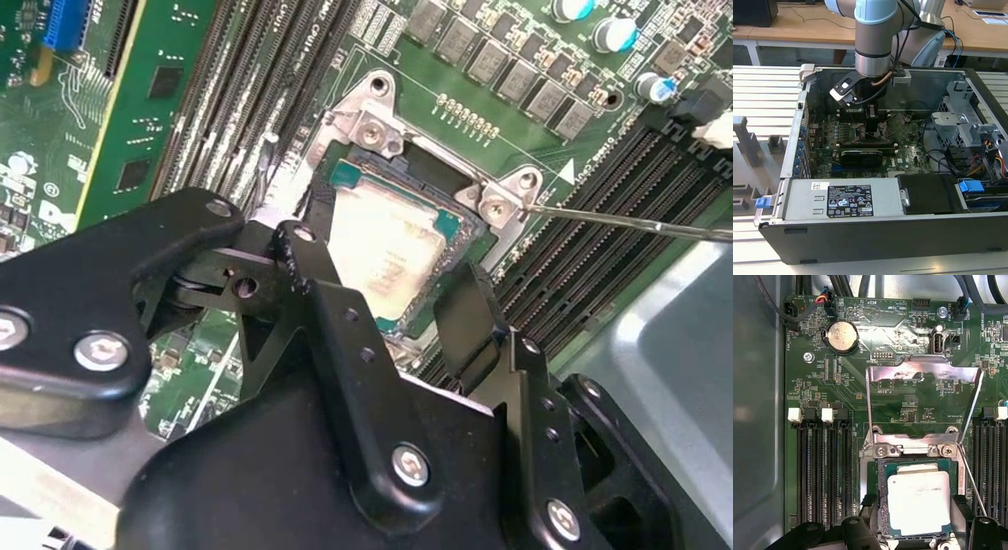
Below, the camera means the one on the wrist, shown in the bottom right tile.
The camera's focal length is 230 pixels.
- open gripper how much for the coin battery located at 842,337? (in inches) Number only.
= 0.9
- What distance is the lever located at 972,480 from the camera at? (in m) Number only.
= 0.166
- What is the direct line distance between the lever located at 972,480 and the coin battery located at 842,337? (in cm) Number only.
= 13.8
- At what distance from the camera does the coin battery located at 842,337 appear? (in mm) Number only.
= 155
